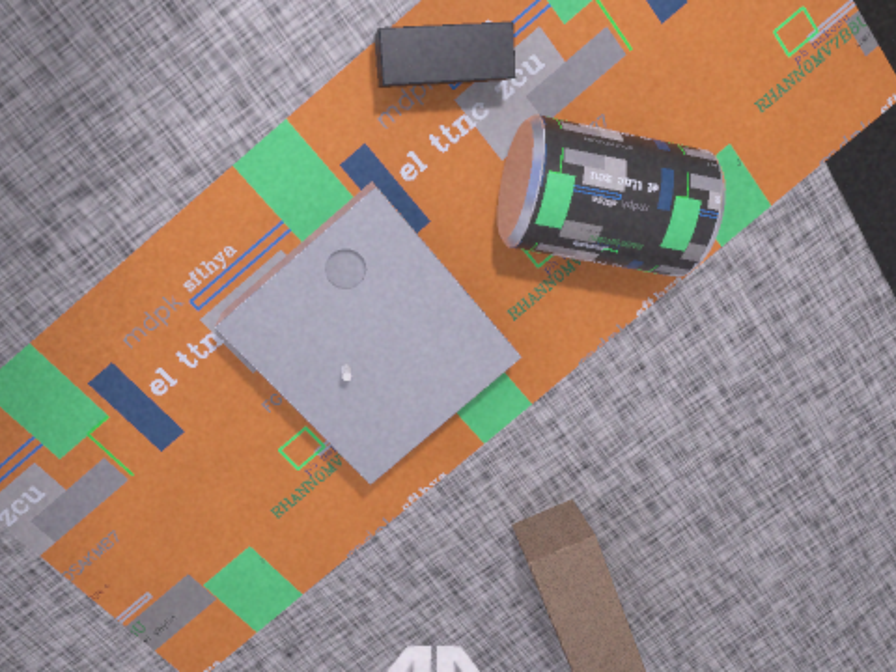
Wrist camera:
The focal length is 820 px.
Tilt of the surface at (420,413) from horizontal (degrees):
0
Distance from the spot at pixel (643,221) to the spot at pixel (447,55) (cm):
13.5
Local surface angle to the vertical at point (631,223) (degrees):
76
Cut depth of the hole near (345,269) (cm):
0.6
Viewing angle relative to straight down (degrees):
17
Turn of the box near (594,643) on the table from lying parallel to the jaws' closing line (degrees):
68
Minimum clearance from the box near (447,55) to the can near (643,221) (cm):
2.2
